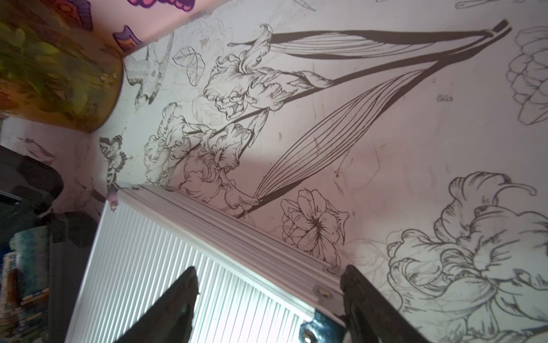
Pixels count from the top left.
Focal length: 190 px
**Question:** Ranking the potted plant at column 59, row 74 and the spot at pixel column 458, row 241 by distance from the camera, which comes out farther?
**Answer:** The potted plant at column 59, row 74.

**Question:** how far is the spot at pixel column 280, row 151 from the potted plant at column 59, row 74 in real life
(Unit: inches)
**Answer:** 12.6 in.

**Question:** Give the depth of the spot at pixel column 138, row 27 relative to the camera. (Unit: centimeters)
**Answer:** 30.2 cm.

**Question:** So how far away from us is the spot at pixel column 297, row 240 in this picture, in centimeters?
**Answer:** 16.2 cm.

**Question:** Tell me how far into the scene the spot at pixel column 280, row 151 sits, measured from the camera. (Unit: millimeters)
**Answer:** 179 mm.

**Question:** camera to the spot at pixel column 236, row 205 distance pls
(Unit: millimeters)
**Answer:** 191 mm.

